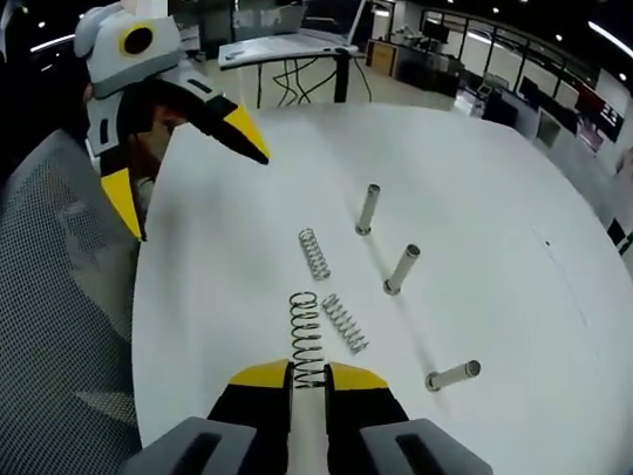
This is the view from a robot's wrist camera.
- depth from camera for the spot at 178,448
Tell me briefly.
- The spot at 178,448 sits about 0.038 m away.
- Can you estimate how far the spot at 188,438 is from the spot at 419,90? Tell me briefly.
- My estimate is 4.990 m.
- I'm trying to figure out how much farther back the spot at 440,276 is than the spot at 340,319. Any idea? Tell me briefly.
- Around 0.035 m, I think.
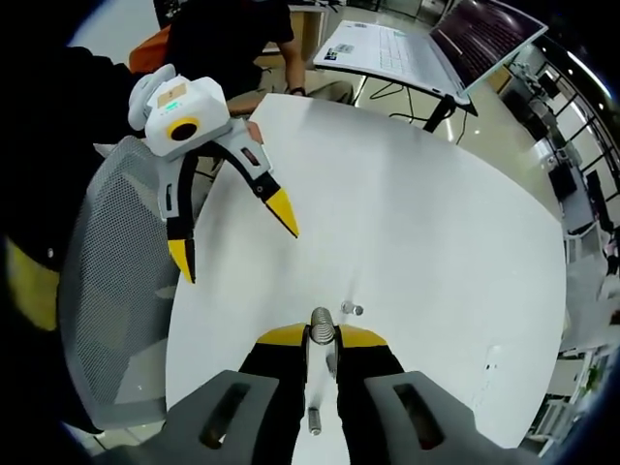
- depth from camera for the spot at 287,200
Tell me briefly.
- The spot at 287,200 sits about 0.199 m away.
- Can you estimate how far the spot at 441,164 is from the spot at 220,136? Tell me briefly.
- My estimate is 0.407 m.
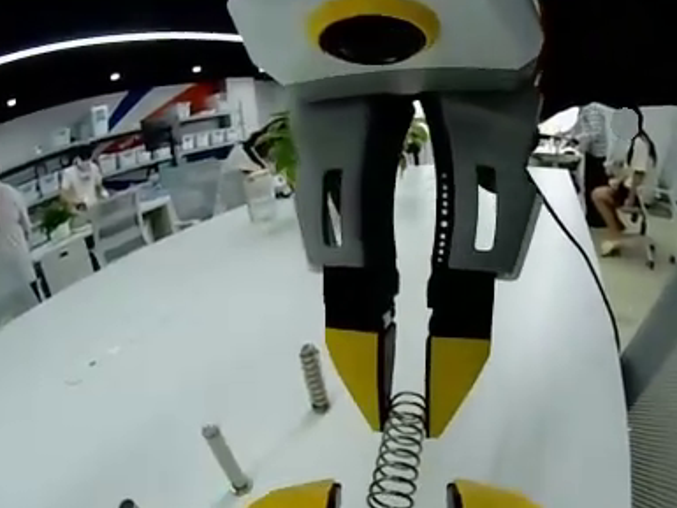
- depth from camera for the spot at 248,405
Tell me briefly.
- The spot at 248,405 sits about 0.301 m away.
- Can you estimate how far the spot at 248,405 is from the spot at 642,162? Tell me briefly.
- My estimate is 3.426 m.
